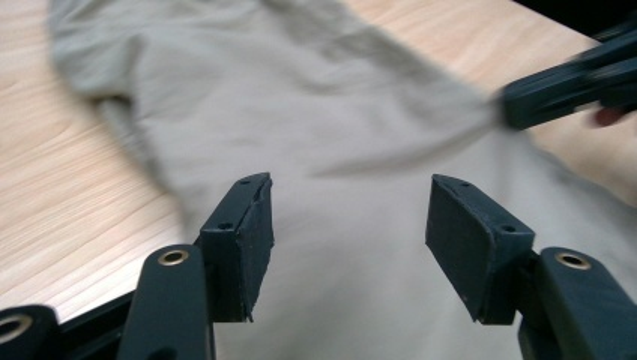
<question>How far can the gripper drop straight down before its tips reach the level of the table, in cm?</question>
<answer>8.3</answer>
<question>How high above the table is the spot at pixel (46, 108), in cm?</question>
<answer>0.0</answer>
